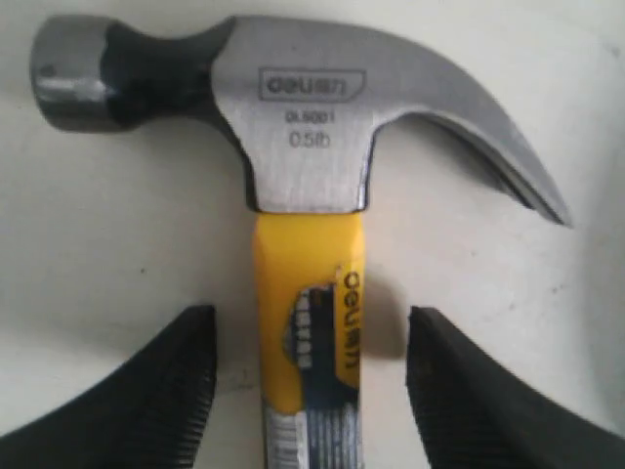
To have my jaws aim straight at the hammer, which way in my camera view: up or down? Up
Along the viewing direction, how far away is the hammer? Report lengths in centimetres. Approx. 8.9 centimeters
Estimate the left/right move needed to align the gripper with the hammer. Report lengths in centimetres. 0.4 centimeters to the left
